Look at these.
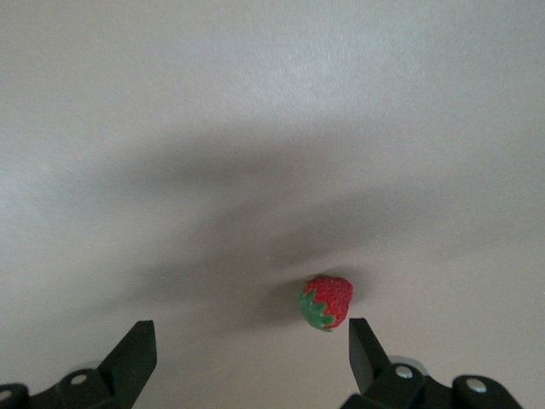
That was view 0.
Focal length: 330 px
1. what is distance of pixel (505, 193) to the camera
about 20.0 cm
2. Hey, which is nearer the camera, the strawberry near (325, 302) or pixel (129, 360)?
pixel (129, 360)
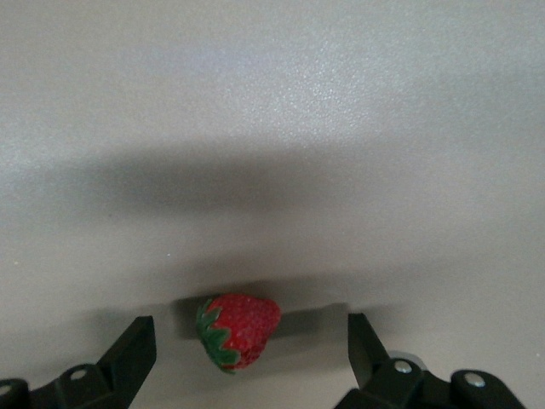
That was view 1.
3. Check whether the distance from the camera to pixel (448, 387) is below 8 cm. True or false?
false
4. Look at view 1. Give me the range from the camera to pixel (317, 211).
about 14.5 cm
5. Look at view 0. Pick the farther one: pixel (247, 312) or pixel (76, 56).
pixel (247, 312)
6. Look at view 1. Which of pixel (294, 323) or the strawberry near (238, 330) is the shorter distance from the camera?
the strawberry near (238, 330)
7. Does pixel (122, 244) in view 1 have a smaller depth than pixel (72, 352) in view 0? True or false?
true
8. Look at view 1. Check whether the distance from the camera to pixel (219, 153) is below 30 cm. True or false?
true
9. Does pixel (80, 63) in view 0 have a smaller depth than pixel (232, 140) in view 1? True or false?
false
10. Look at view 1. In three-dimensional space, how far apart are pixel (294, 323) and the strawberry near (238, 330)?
about 3.5 cm
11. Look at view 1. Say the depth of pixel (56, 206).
about 14.4 cm
